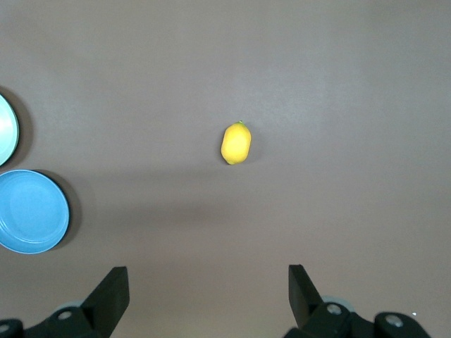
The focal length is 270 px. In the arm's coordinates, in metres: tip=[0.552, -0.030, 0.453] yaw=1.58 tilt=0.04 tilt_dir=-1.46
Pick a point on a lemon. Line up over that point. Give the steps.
Lemon: pixel (235, 146)
Going straight down, the gripper lands at: (229, 172)
Gap right in the image ≈ 0.015 m
Gap up in the image ≈ 0.061 m
Image right, in the arm's axes = (cos(yaw), sin(yaw)) = (cos(1.58), sin(1.58)) = (-0.009, 1.000)
Image up, in the arm's axes = (-sin(yaw), cos(yaw)) = (-1.000, -0.009)
Move = gap right * image right + gap up * image up = 0.015 * (-0.009, 1.000) + 0.061 * (-1.000, -0.009) = (-0.061, 0.014) m
New position = tip + move = (0.552, -0.030) + (-0.061, 0.014) = (0.491, -0.016) m
Distance to move = sqrt((-0.061)^2 + 0.014^2) = 0.063 m
Lined up before the move (within 0.02 m)? 0.063 >= 0.02, so no
